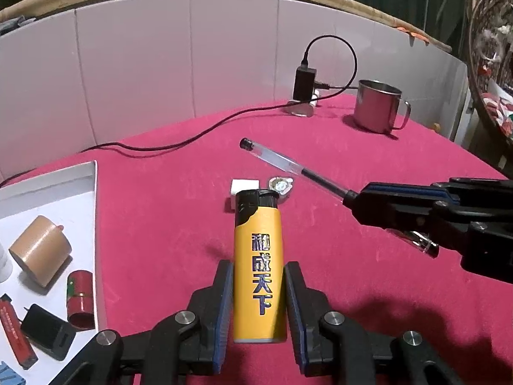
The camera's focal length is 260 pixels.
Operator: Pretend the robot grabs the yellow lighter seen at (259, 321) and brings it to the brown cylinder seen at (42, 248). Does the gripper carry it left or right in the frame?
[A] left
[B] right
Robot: [A] left
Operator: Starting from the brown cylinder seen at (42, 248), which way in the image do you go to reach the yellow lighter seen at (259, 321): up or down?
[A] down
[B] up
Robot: [A] down
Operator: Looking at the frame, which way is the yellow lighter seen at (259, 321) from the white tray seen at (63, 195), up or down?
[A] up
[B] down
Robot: [B] down
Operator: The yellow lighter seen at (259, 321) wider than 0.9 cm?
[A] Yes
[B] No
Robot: [A] Yes
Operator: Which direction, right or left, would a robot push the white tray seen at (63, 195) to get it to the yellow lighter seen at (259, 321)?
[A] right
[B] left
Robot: [A] right
